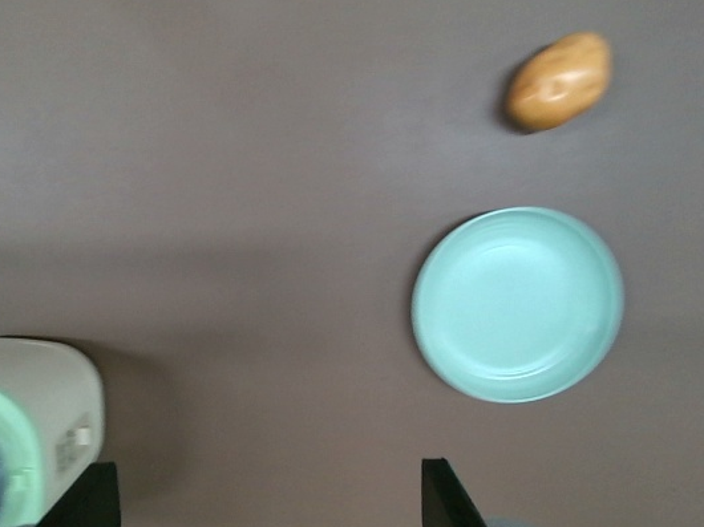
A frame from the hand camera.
### Estimate the green plate's real width, not how big it looks in the image.
(A) 20.5 cm (B) 11.6 cm
(A) 20.5 cm

